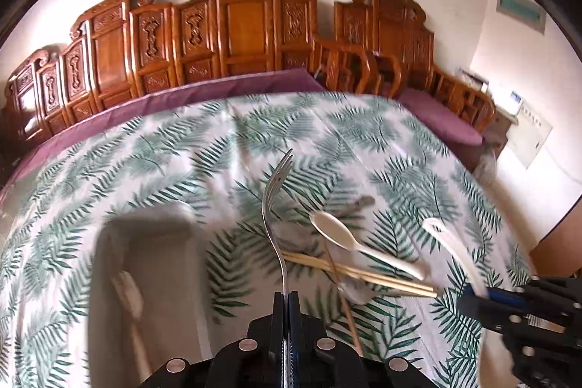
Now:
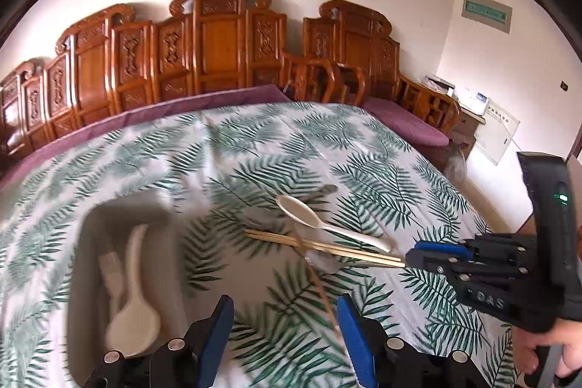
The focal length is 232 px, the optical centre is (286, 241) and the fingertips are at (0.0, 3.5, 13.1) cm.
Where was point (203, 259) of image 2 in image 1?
[228, 281]
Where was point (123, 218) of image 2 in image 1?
[142, 230]
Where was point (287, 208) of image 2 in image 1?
[321, 227]
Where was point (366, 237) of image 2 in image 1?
[401, 261]
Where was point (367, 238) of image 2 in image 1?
[402, 263]
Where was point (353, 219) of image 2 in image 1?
[390, 239]
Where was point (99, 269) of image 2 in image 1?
[114, 286]
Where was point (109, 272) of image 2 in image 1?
[125, 291]
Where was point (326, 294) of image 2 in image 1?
[355, 326]
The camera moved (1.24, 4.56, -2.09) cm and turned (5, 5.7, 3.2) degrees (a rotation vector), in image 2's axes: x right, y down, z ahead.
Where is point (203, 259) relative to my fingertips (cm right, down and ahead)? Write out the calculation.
Match in image 1: (228, 281)
Lens distortion: small
With the camera's turn undone = (228, 281) rotated by (-5, -5.7, -3.2) degrees = (204, 308)
Disparity in y = 308 - 259 = 49 px
Pixels from centre = 308 - 241 = 67 px
Depth = (focal length × move down - pixels from centre × move ahead) / disparity = (232 × 4.56 - 67 × (-2.09)) / 49 = (1057.92 - (-140.03)) / 49 = 1197.95 / 49 = 24.4 cm
Right of the camera ≈ -9.2 cm
Down from the camera ≈ 2.0 cm
Offset = (right, down, depth) - fingertips = (-9.2, 2.0, 24.4) - (0.0, 3.5, 13.1) = (-9.2, -1.5, 11.3) cm
If I closed now, would that point be between the fingertips? no
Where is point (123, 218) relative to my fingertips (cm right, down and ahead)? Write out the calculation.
Match in image 1: (142, 230)
Lens distortion: too large to triangulate
Depth by eye ≈ 23.4 cm
Right of the camera ≈ -20.1 cm
Down from the camera ≈ -2.9 cm
Offset = (right, down, depth) - fingertips = (-20.1, -2.9, 23.4) - (0.0, 3.5, 13.1) = (-20.1, -6.4, 10.3) cm
If I closed now, would that point be between the fingertips? no
